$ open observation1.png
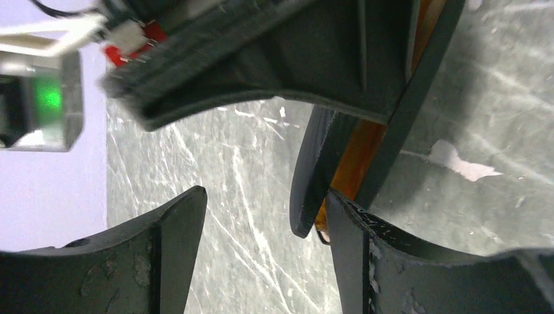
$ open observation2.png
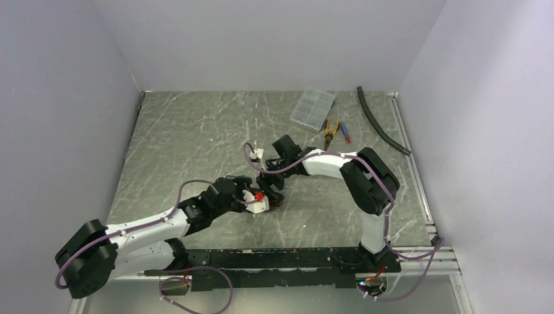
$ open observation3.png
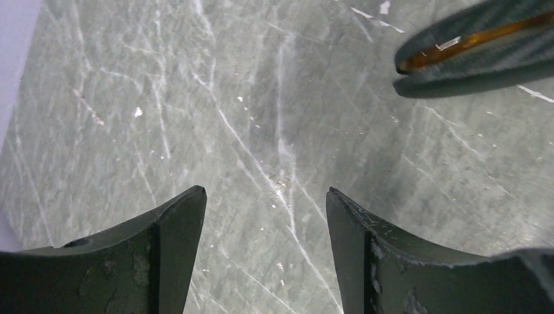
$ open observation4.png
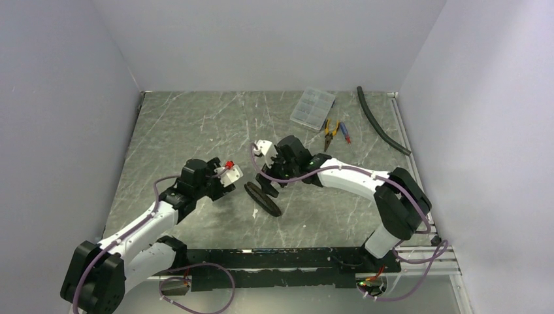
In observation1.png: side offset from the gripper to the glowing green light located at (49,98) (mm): 84 to the left
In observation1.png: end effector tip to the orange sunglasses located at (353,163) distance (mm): 49
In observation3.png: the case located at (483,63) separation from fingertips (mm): 117
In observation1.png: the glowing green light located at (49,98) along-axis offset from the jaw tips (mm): 7
